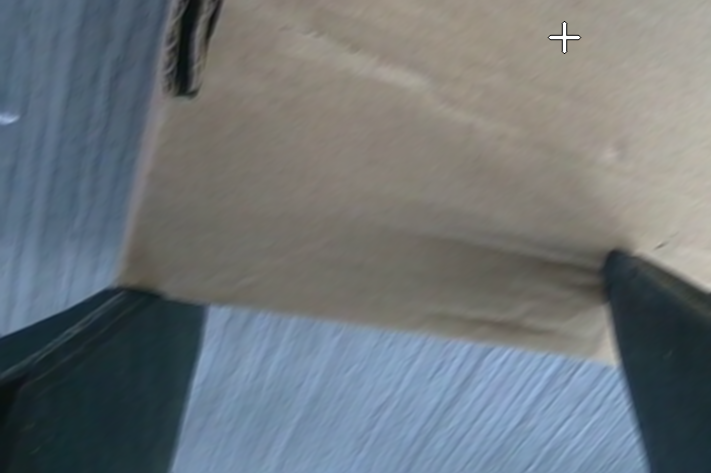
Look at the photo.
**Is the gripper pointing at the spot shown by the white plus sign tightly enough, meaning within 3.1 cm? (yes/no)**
no

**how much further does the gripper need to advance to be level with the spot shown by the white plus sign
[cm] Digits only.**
1.1

